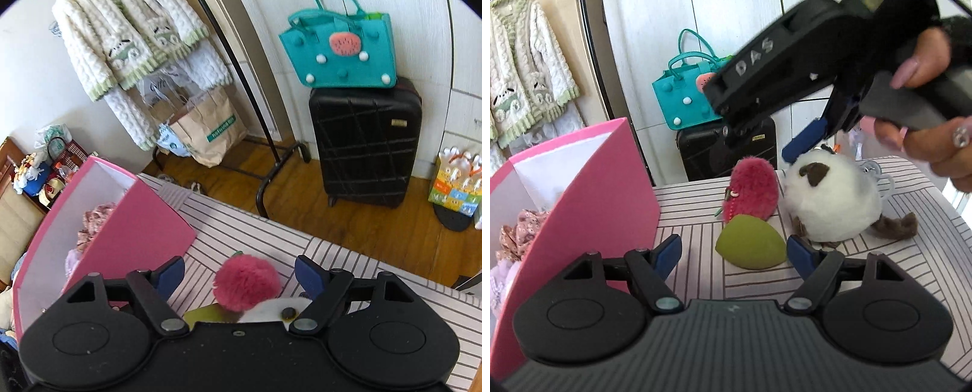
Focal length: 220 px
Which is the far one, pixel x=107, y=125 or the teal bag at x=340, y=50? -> Pixel x=107, y=125
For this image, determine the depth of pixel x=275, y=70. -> About 77.1 cm
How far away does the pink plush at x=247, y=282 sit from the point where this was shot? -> About 15.9 cm
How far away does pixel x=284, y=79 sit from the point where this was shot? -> About 78.3 cm
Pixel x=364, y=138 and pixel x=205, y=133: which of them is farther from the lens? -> Pixel x=205, y=133
